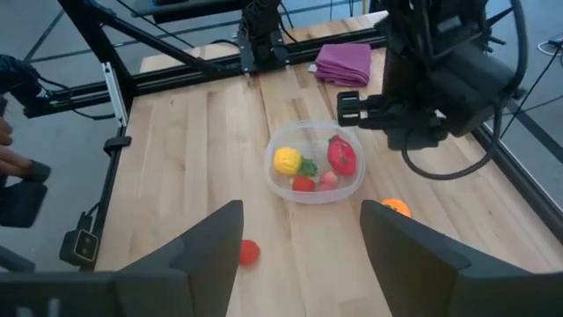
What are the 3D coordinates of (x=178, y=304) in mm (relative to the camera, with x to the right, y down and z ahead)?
(-19, 27, 52)

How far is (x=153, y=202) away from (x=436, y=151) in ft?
1.801

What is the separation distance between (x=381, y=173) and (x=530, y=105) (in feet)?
5.743

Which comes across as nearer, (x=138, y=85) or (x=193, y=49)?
(x=138, y=85)

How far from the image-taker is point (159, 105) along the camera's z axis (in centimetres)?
72.1

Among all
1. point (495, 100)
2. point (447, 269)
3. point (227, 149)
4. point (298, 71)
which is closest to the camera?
point (447, 269)

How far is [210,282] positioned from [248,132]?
1.861 ft

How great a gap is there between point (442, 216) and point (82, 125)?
837mm

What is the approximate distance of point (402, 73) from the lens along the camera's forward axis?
313mm

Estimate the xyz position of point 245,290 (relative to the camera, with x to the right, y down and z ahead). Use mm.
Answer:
(-50, 197, 431)

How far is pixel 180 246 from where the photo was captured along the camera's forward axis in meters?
0.068

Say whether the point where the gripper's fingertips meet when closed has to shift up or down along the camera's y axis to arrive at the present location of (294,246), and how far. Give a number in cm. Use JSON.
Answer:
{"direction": "down", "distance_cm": 12.2}

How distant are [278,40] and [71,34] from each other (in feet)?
10.615

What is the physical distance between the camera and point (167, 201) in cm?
54.1

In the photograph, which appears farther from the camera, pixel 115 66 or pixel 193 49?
pixel 193 49

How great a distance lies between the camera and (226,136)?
627 mm

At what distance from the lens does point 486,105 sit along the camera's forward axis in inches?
10.09

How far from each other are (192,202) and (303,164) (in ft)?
0.717

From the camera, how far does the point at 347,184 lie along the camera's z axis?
51.2cm

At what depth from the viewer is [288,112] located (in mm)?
649

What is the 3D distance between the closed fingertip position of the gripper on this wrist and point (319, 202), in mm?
395

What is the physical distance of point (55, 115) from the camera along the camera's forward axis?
0.763 m

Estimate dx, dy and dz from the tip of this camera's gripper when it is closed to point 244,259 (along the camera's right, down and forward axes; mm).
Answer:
(-63, 133, 325)

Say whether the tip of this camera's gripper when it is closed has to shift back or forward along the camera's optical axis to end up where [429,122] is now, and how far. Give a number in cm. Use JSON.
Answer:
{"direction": "forward", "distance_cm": 23.0}

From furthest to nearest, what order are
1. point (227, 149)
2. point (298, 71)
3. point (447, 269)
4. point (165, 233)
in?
point (298, 71) → point (227, 149) → point (165, 233) → point (447, 269)

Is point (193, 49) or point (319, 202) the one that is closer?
point (319, 202)

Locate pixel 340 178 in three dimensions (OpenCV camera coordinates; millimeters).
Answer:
(114, 34, 525)
